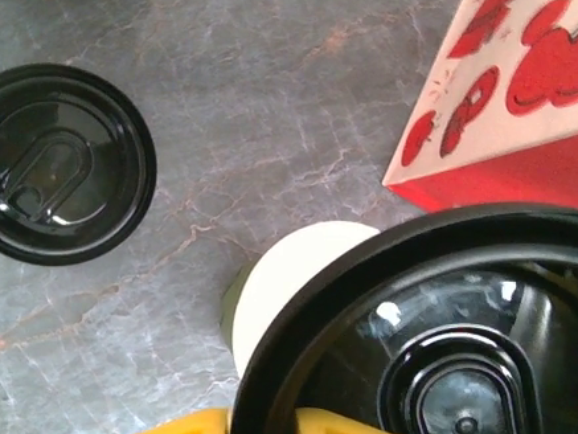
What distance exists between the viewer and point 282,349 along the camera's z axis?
80mm

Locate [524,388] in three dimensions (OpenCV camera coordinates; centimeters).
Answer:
(4.7, 3.5, 10.6)

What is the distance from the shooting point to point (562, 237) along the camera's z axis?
8.1 cm

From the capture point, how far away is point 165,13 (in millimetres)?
309

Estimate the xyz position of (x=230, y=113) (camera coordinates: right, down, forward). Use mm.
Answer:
(-35, -62, 316)

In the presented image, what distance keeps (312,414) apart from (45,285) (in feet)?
0.765

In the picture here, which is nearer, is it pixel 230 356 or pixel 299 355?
pixel 299 355

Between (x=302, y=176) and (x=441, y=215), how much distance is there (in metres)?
0.248

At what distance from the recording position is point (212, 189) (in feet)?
1.010

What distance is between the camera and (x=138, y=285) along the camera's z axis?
289 mm

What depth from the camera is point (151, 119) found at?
301mm

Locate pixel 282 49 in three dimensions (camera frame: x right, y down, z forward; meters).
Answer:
(-0.005, -0.104, 0.330)

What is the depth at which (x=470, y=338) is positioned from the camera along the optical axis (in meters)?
0.104

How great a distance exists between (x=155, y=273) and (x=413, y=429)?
21.5 centimetres

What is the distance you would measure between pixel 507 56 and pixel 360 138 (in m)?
0.099

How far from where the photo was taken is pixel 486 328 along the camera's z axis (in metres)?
0.104

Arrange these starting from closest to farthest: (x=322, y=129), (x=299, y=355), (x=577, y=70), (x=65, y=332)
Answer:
(x=299, y=355)
(x=577, y=70)
(x=65, y=332)
(x=322, y=129)

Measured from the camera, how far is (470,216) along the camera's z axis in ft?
0.257

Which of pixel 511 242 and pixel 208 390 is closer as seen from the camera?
pixel 511 242

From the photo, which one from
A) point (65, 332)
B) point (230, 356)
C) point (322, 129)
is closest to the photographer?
point (65, 332)

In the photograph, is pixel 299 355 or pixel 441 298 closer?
pixel 299 355

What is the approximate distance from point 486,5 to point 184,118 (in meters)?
0.202

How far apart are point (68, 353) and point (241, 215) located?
125 millimetres
